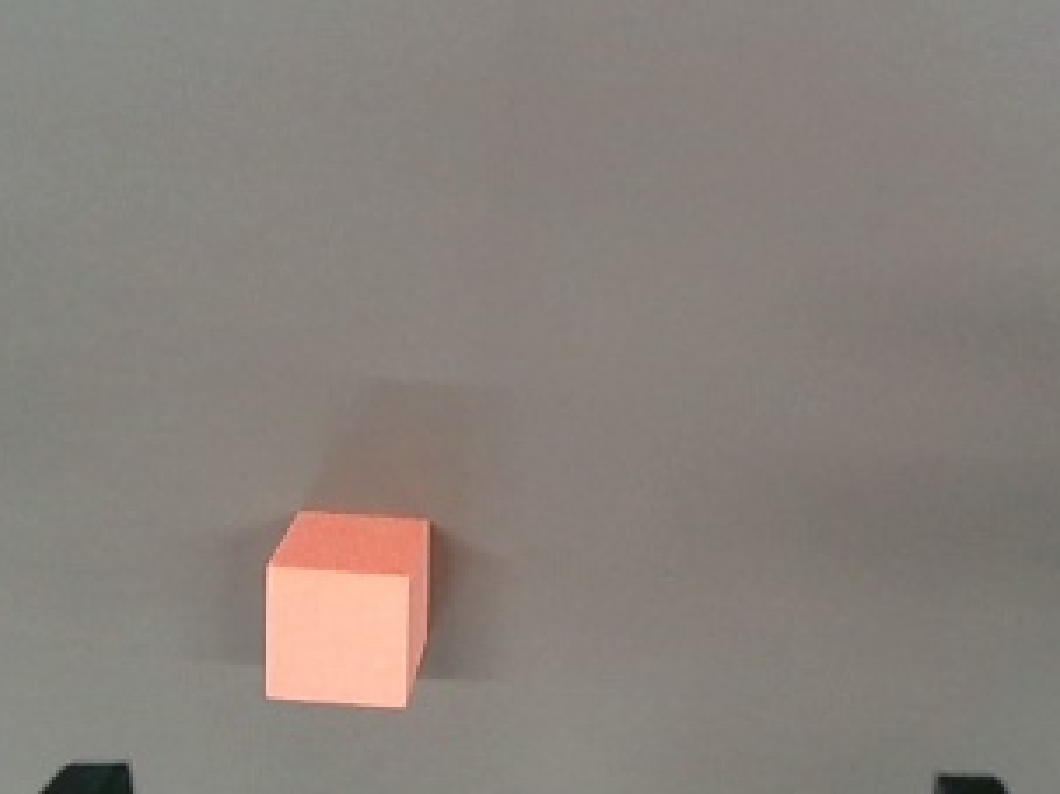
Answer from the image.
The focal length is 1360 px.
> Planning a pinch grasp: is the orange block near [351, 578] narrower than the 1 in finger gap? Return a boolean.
false
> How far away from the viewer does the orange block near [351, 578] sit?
~564 mm
